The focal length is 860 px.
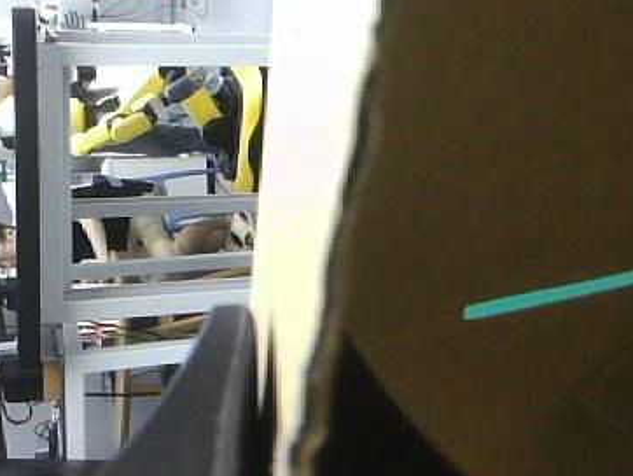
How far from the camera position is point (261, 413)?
9.7cm

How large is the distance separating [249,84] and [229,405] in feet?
11.359

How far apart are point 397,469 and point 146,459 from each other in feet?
0.074

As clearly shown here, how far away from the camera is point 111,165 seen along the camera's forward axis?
3528 mm

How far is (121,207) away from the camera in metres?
2.930

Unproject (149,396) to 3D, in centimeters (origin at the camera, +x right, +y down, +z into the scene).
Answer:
(-66.2, 62.2, 349.1)

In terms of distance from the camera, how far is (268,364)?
0.096 meters

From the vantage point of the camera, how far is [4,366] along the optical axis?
2.013 metres

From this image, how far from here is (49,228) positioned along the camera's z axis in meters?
1.938

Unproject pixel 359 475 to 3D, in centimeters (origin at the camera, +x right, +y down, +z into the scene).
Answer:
(0.4, 2.0, 7.9)

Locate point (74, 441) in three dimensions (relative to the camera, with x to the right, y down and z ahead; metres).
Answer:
(-0.582, 0.486, 2.125)

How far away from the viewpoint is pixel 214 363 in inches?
3.89

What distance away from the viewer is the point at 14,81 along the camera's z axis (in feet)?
5.913

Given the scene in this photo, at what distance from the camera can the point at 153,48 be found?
192.0 cm
